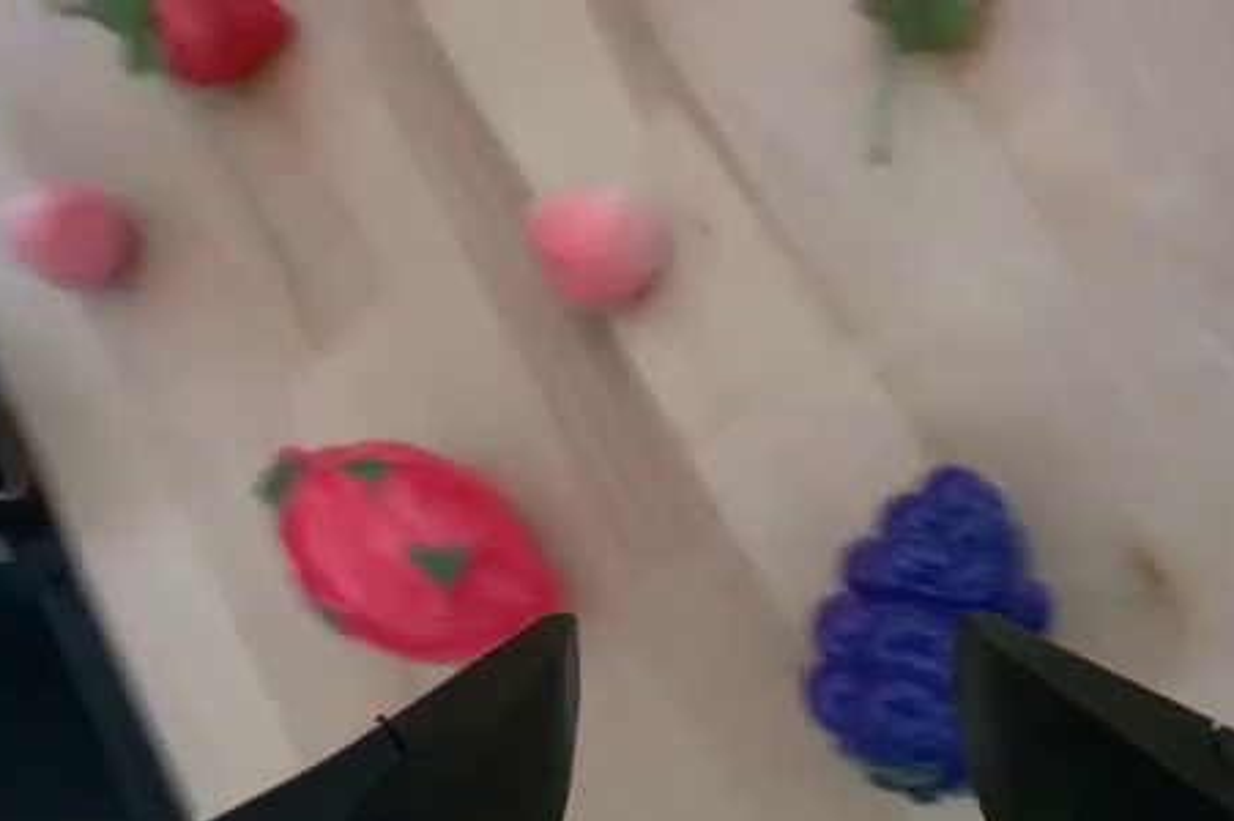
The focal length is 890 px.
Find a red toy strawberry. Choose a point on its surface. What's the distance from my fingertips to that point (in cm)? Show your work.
Where the fingertips would meet: pixel (762, 648), depth ≈ 10.9 cm
Red toy strawberry: pixel (428, 576), depth ≈ 18.7 cm
Ahead = object depth - fingertip depth = 18.7 - 10.9 = 7.8 cm
Right of the fingertips ≈ -6.3 cm
Down from the fingertips ≈ -0.2 cm
Distance = √(ahead² + right² + down²) = √(7.8² + (-6.3)² + (-0.2)²) = 10.0 cm
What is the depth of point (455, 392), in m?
0.23
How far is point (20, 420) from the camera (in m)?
0.28
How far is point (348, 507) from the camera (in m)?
0.19
